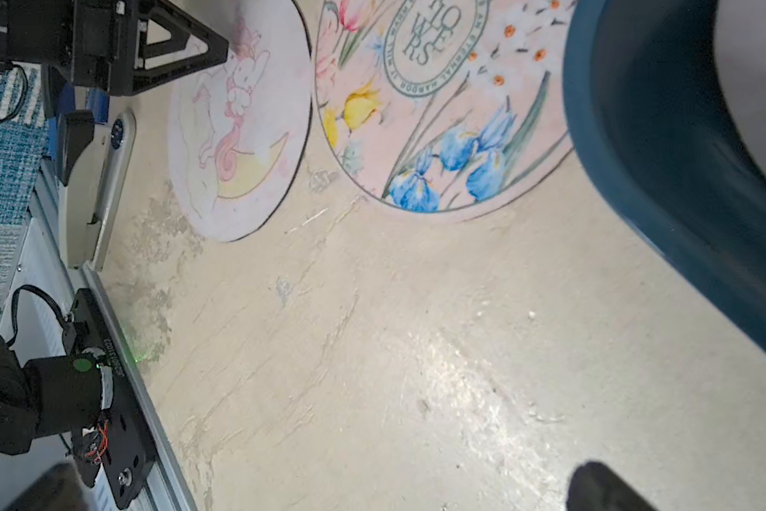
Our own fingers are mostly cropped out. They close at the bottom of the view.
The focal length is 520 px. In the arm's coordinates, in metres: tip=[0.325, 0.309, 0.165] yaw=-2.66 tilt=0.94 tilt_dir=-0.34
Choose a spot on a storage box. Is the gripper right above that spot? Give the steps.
Storage box: pixel (664, 128)
Where the gripper would land: (597, 395)
Gap right in the image ≈ 0.037 m
Gap up in the image ≈ 0.084 m
Image right, in the arm's axes = (cos(yaw), sin(yaw)) = (cos(-2.66), sin(-2.66)) = (-0.886, -0.463)
Image up, in the arm's axes = (-sin(yaw), cos(yaw)) = (0.463, -0.886)
Move = gap right × image right + gap up × image up = 0.037 × (-0.886, -0.463) + 0.084 × (0.463, -0.886) = (0.006, -0.092) m
Goal = tip + move = (0.325, 0.309) + (0.006, -0.092) = (0.331, 0.217) m
Distance to move = √(0.006² + (-0.092)²) = 0.092 m
Lined up (within 0.02 m)? 0.092 ≥ 0.02, so no
